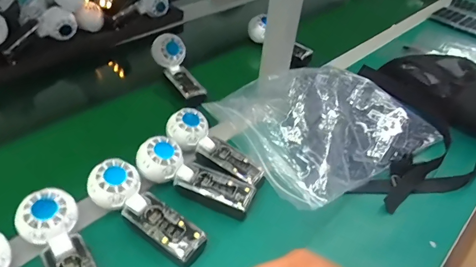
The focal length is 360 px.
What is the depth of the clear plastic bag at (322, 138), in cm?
58.7
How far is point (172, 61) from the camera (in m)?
0.647
